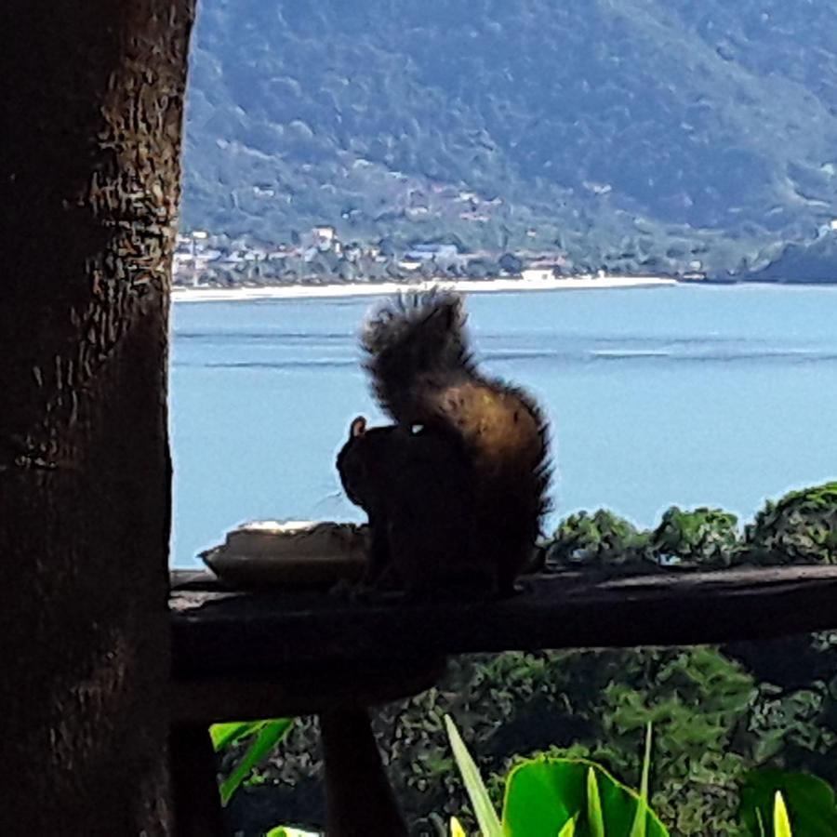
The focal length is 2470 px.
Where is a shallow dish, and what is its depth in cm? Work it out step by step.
Location: (289, 554)
Edge pixels: (202, 558), (365, 549)
Size in the image = sqrt((365 - 202)^2 + (558 - 549)^2) = 163 px
Actual size ≈ 12.9 cm
Distance = focal length * actual size / size in the image = 2470 * 12.9 / 163 = 195.5 cm
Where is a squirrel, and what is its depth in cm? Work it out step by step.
Location: (443, 458)
Edge pixels: (415, 293), (468, 591)
Size in the image = sqrt((468 - 415)^2 + (591 - 293)^2) = 303 px
Actual size ≈ 24.1 cm
Distance = focal length * actual size / size in the image = 2470 * 24.1 / 303 = 196.5 cm
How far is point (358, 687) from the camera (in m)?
1.913
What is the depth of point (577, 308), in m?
2.798
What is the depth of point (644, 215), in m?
2.806
